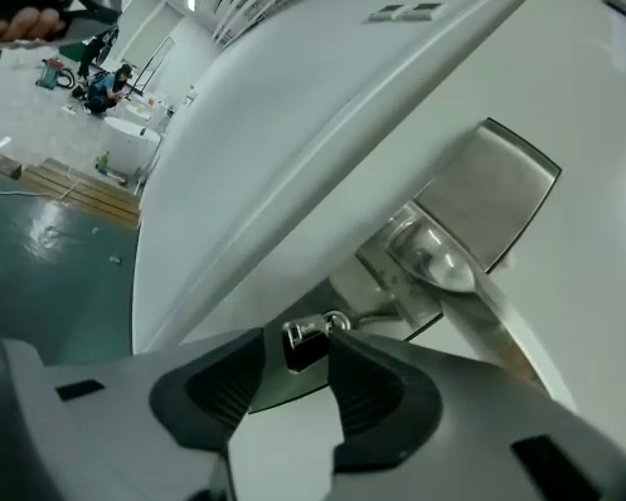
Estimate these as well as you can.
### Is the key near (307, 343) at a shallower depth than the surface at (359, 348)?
No.

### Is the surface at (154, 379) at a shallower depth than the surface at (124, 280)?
Yes.

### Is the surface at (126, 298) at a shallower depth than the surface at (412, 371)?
No.

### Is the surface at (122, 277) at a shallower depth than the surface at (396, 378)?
No.

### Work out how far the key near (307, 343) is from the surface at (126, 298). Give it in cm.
Approx. 103.5 cm.

